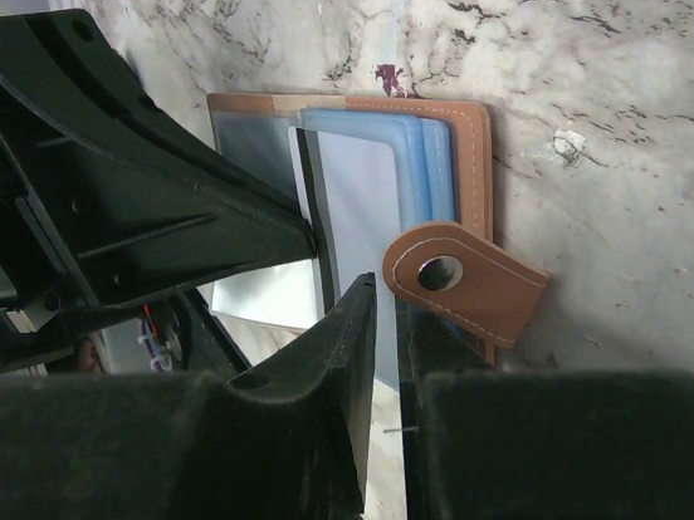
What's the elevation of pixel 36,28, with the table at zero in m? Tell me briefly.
Its height is 0.072 m.
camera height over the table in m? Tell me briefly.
It's 0.099 m up.
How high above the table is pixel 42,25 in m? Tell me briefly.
Its height is 0.070 m.
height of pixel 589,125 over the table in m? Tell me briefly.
Its height is 0.000 m.
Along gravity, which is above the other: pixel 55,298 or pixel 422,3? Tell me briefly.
It's pixel 55,298.
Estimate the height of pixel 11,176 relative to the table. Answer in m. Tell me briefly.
Its height is 0.090 m.
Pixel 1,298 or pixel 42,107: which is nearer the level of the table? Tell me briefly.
It's pixel 42,107.
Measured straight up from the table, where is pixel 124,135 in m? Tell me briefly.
It's 0.060 m up.
